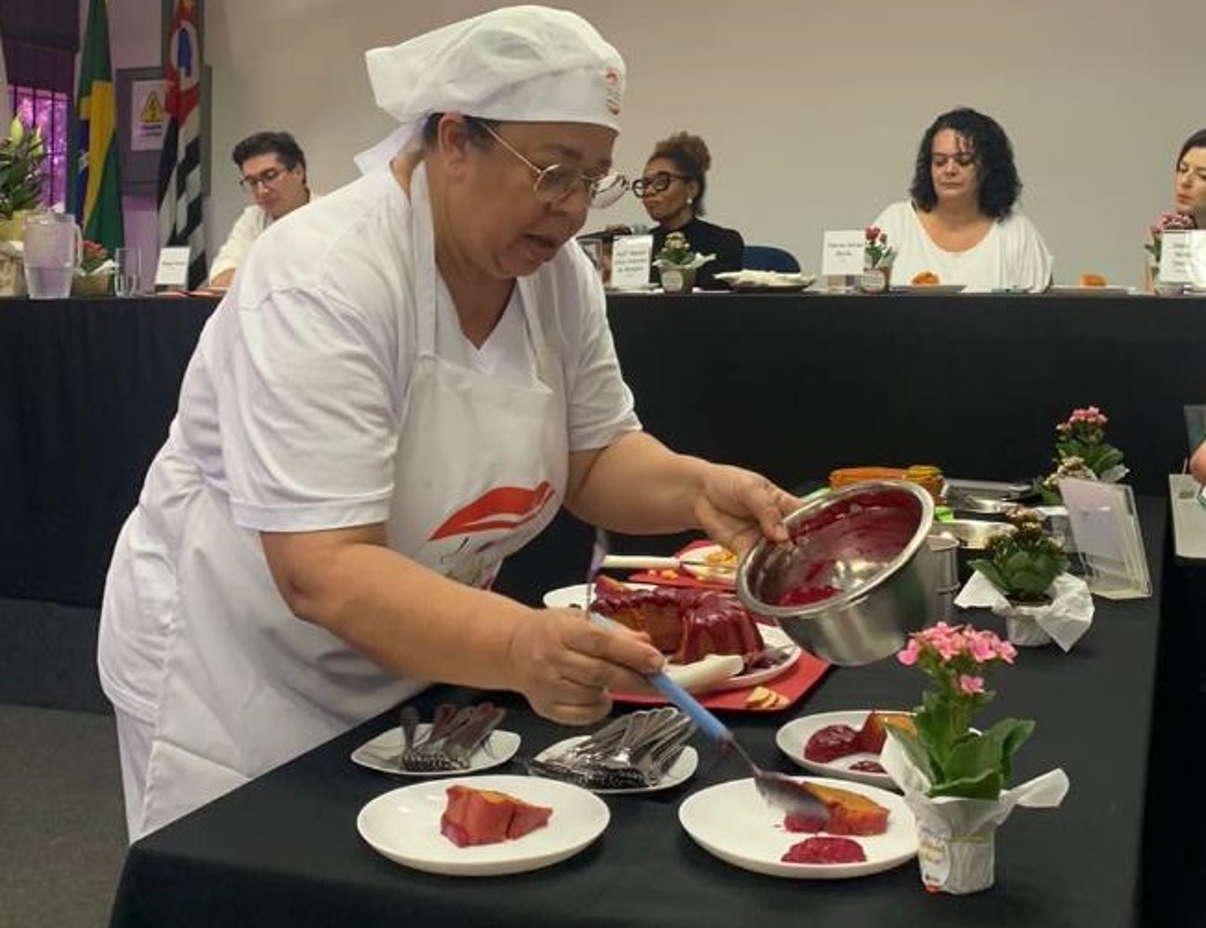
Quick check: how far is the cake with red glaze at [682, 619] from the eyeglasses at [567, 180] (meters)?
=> about 0.57 meters
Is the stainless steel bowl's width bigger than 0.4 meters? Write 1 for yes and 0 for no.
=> 0
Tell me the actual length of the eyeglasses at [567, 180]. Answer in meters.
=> about 0.16 meters
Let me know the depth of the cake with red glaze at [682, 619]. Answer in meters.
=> about 2.66 meters
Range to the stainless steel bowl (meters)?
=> about 2.39 meters
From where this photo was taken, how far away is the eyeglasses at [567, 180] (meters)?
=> about 2.35 meters
